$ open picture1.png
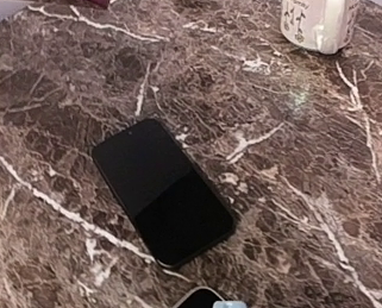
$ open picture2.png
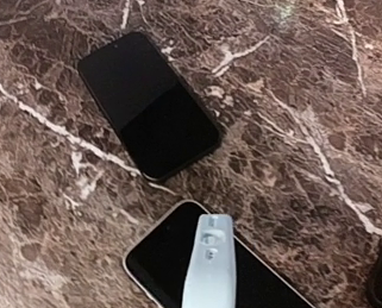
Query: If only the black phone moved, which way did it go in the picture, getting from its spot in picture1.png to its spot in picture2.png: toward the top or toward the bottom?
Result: toward the top
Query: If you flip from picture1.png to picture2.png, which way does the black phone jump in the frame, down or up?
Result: up
